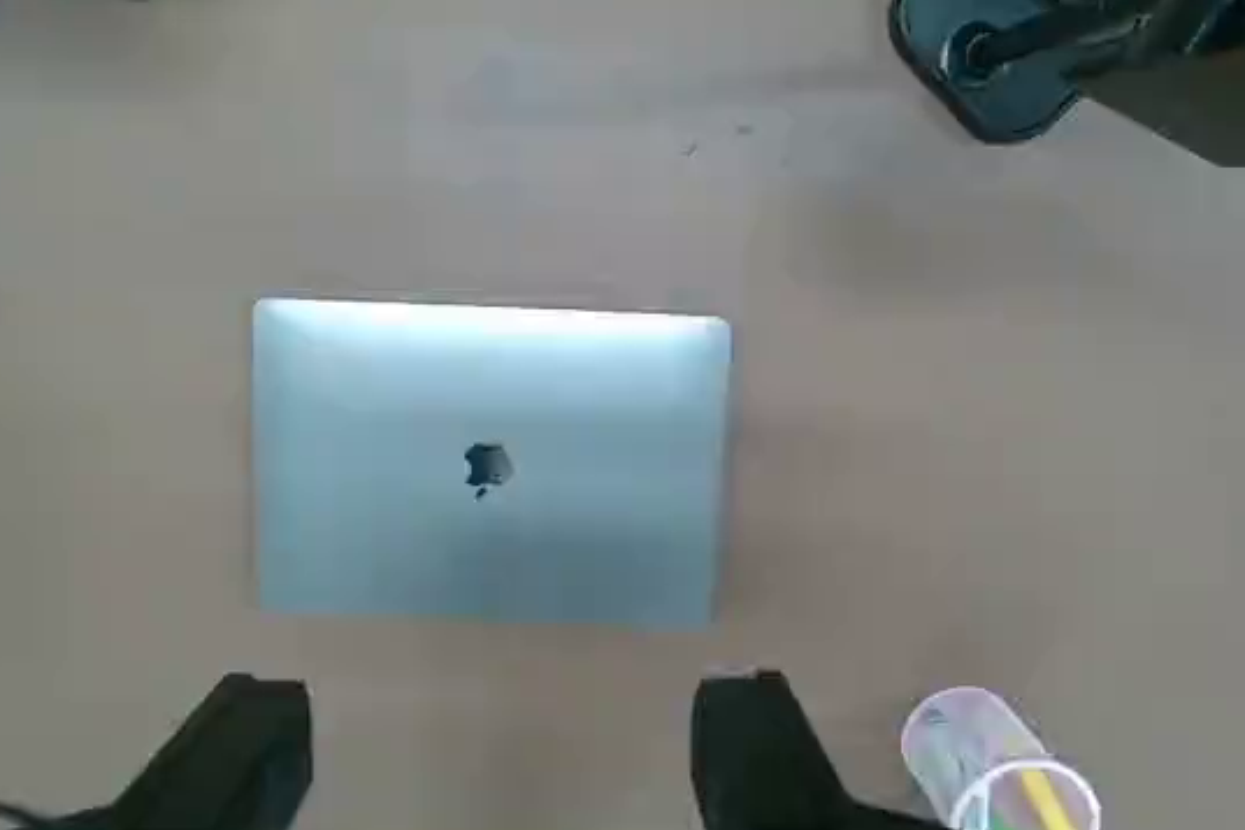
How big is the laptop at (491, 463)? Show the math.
Actual size ≈ 31.0 cm
Edge pixels: (253, 454), (724, 472)
Apparent size = sqrt((724 - 253)^2 + (472 - 454)^2) = 471 px
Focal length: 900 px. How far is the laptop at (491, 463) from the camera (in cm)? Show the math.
Depth = focal length * actual size / apparent size = 900 * 31.0 / 471 = 59.2 cm
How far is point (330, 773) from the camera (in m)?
0.640
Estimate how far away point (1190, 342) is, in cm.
58.0
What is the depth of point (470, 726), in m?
0.634
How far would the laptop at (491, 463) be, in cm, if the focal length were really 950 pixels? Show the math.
Depth = focal length * actual size / apparent size = 950 * 31.0 / 471 = 62.5 cm
